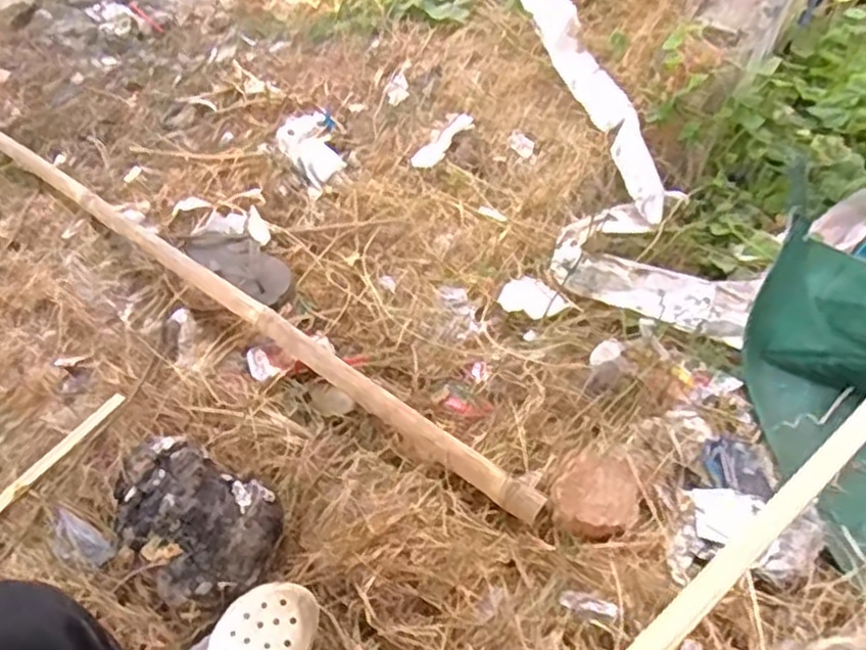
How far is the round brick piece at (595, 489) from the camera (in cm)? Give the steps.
Edges: (549, 495), (642, 495)
Physical size ~ 11.2 cm
Apparent size = 642 - 549 = 93 px
Focal length ~ 730 px
Distance from the camera = focal length * physical size / apparent size = 730 * 11.2 / 93 = 87.9 cm
